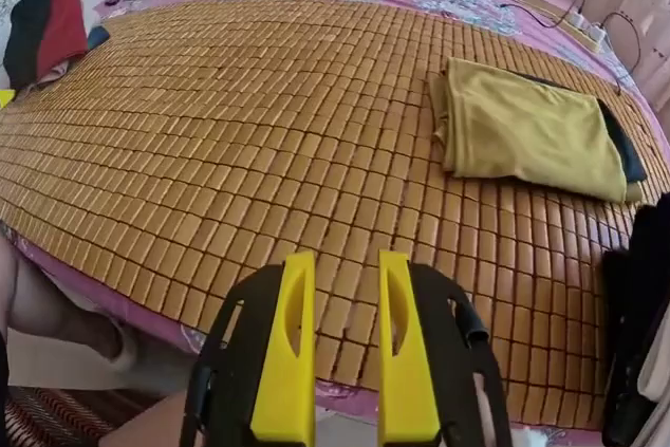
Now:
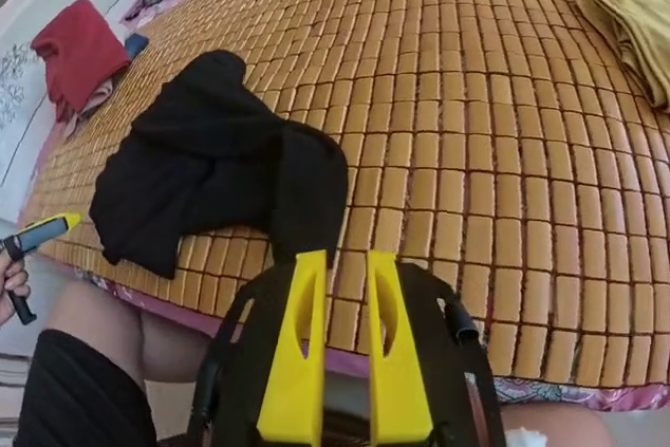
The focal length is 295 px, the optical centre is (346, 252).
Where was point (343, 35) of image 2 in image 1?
[232, 83]
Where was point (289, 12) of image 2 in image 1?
[211, 51]
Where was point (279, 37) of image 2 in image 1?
[192, 72]
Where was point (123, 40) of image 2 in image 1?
[88, 29]
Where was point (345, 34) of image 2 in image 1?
[233, 82]
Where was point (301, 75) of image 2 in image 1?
[189, 108]
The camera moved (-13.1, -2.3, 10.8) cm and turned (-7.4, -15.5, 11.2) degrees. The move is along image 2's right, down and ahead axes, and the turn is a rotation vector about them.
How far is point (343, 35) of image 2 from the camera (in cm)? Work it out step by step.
Match in image 1: (232, 83)
Lens distortion: too large to triangulate
Depth ≈ 33.3 cm
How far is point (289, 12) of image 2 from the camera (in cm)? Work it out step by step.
Match in image 1: (211, 51)
Lens distortion: too large to triangulate
Depth ≈ 39.6 cm
